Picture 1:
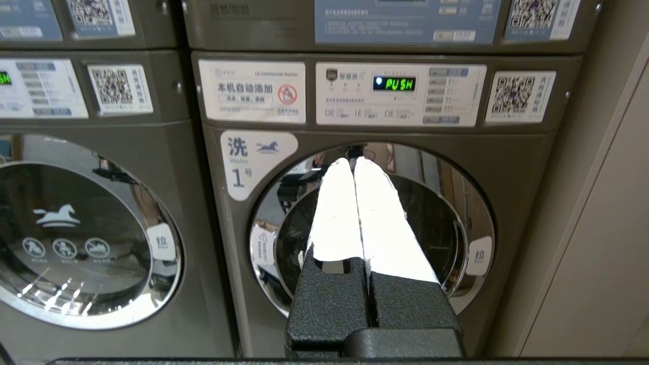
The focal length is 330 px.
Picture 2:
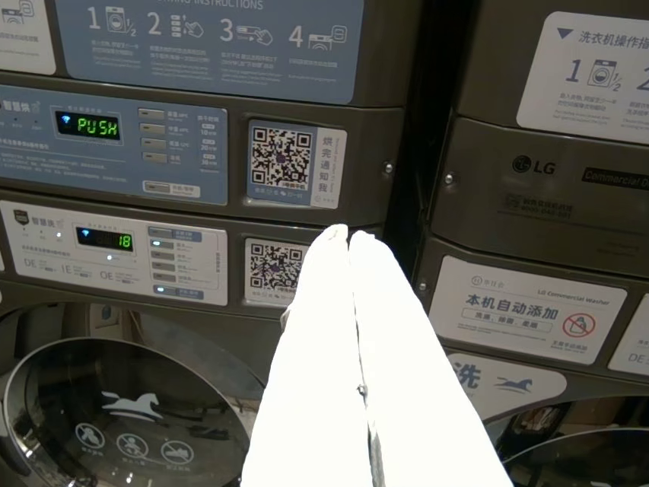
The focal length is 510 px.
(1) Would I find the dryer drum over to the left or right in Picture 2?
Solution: left
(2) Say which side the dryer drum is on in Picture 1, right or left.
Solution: right
